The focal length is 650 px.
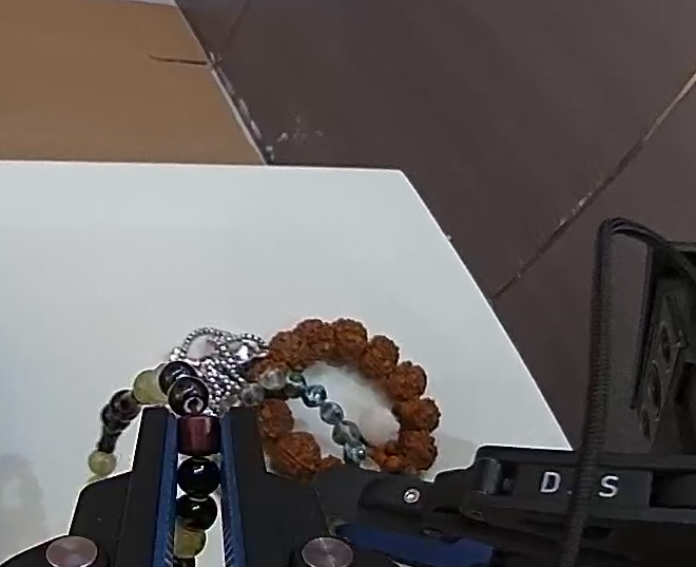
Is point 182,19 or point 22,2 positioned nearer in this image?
point 22,2

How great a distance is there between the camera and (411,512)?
7.42 inches

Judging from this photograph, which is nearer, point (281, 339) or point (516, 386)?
point (281, 339)

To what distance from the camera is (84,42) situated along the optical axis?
1.084 meters

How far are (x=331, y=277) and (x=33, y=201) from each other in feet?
0.493

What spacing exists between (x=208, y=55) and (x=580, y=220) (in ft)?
2.855

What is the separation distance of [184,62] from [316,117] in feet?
1.192

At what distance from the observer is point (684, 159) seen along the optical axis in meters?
0.601

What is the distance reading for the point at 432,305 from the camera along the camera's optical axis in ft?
1.174

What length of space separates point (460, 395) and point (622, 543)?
179mm

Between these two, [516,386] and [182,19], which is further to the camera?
[182,19]

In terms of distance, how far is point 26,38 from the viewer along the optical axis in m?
1.008

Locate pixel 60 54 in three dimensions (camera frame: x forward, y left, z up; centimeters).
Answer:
(102.6, 49.9, 41.3)

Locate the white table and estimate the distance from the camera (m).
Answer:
(30, 284), 0.232 m

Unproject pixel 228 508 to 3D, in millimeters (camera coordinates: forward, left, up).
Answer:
(93, 17, -34)

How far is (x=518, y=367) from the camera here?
0.364 metres

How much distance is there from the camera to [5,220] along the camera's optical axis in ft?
0.799

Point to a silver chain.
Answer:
[219, 358]

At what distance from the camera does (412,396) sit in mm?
290
